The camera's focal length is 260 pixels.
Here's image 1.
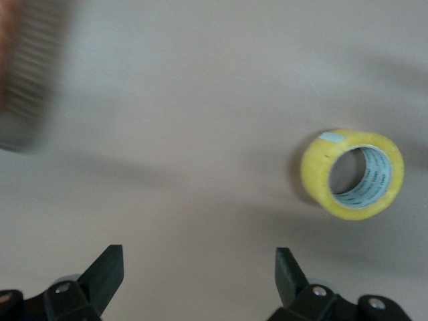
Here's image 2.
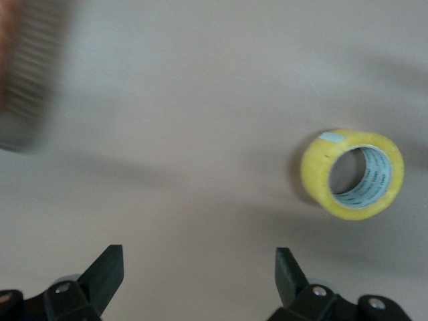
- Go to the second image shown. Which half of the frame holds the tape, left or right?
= right
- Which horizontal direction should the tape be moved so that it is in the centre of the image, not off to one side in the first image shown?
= left
